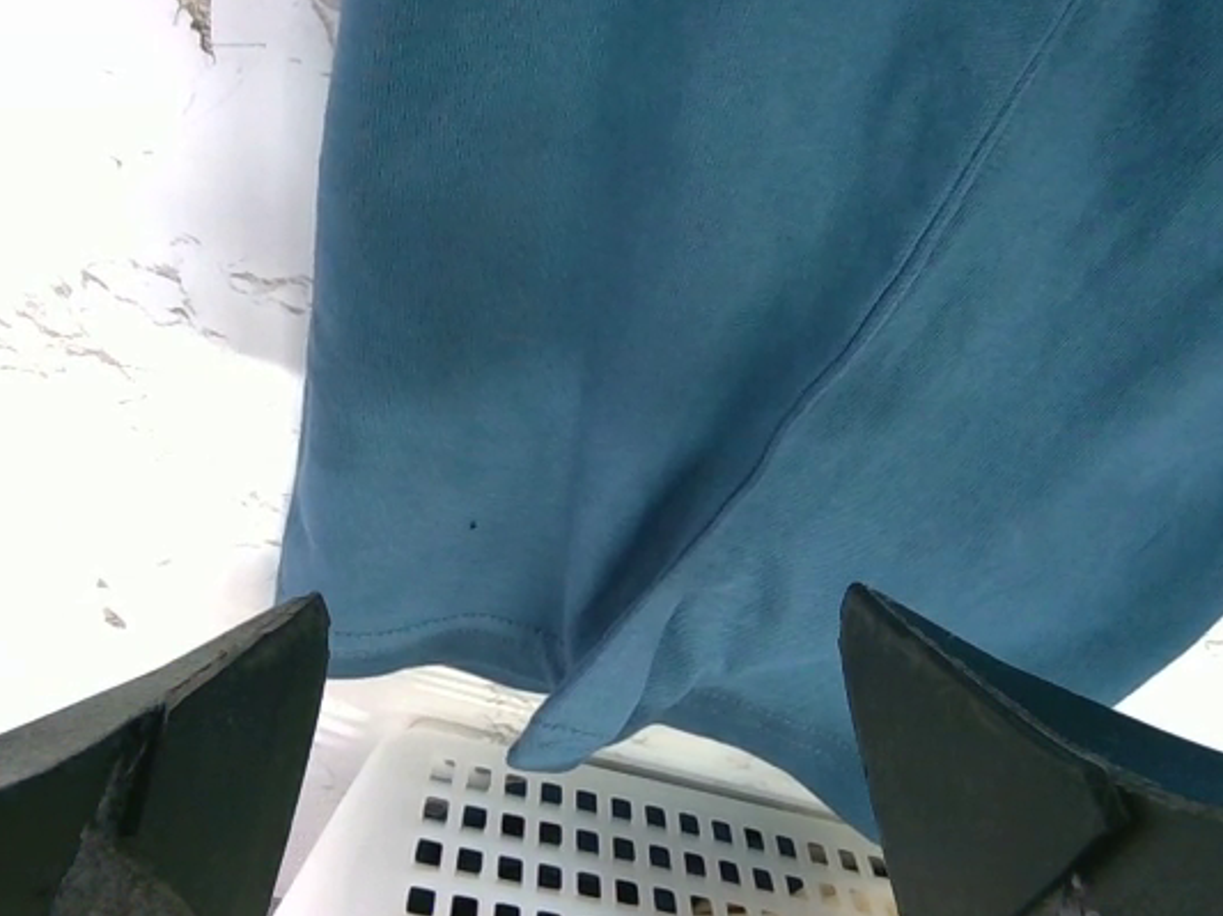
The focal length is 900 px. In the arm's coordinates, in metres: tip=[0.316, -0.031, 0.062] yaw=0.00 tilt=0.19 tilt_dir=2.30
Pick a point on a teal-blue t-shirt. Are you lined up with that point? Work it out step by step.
Teal-blue t-shirt: pixel (762, 276)
Going straight down, the gripper lands at: (605, 457)
Gap right in the image ≈ 0.026 m
Gap up in the image ≈ 0.039 m
Image right, in the arm's axes = (cos(yaw), sin(yaw)) = (cos(0.00), sin(0.00)) = (1.000, 0.000)
Image up, in the arm's axes = (-sin(yaw), cos(yaw)) = (0.000, 1.000)
Move = gap right × image right + gap up × image up = 0.026 × (1.000, 0.000) + 0.039 × (0.000, 1.000) = (0.026, 0.039) m
New position = tip + move = (0.316, -0.031) + (0.026, 0.039) = (0.342, 0.008) m
Length of the move = √(0.026² + 0.039²) = 0.047 m
Lined up (within 0.02 m)? 0.047 ≥ 0.02, so no
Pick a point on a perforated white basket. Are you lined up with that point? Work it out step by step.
Perforated white basket: pixel (476, 901)
Going straight down, the gripper lands at: (605, 457)
Gap right in the image ≈ -0.025 m
Gap up in the image ≈ -0.103 m
Image right, in the arm's axes = (cos(yaw), sin(yaw)) = (cos(0.00), sin(0.00)) = (1.000, 0.000)
Image up, in the arm's axes = (-sin(yaw), cos(yaw)) = (0.000, 1.000)
Move = gap right × image right + gap up × image up = -0.025 × (1.000, 0.000) + (-0.103) × (0.000, 1.000) = (-0.025, -0.103) m
New position = tip + move = (0.316, -0.031) + (-0.025, -0.103) = (0.291, -0.134) m
Length of the move = √((-0.025)² + (-0.103)²) = 0.106 m
Lined up (within 0.02 m)? 0.106 ≥ 0.02, so no
